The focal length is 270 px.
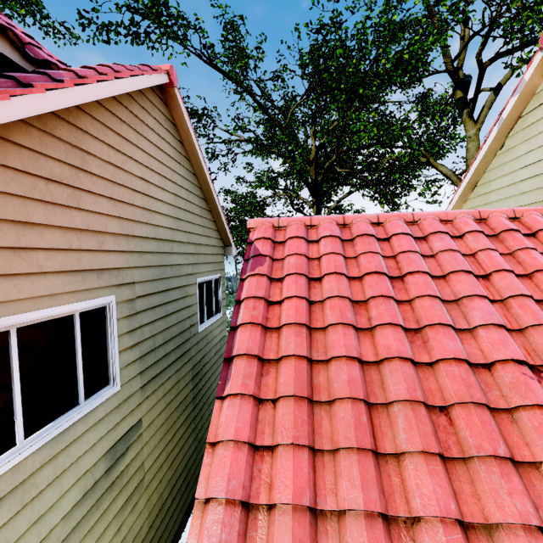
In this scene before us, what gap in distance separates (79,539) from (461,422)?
14.7 ft

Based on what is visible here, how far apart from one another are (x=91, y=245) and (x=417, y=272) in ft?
14.2

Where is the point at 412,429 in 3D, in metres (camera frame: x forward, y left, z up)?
(2.44, -1.27, -1.42)

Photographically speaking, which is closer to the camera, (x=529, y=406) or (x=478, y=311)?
(x=529, y=406)

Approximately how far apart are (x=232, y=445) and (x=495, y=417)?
244 centimetres

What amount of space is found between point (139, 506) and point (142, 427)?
1246 mm

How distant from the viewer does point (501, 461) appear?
7.33 feet

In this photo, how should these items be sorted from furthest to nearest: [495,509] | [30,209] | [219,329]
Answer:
1. [219,329]
2. [30,209]
3. [495,509]

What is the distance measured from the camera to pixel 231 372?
3.02 m

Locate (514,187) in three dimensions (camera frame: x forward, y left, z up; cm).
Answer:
(559, -500, 172)

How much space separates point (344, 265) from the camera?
3.95 metres

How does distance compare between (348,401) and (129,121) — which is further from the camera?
(129,121)

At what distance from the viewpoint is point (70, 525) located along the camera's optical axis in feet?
10.3

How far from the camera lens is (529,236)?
4090 millimetres

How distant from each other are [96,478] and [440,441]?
162 inches

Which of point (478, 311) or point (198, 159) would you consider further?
point (198, 159)

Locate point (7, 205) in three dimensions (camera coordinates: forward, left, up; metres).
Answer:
(2.53, 2.46, 0.61)

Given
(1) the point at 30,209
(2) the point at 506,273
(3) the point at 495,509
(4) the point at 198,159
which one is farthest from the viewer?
(4) the point at 198,159

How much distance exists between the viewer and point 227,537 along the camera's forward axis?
2.08 metres

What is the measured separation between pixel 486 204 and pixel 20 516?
368 inches

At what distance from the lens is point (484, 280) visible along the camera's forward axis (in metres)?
3.60

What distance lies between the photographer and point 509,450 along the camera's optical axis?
90.8 inches

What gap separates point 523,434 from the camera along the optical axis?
94.1 inches
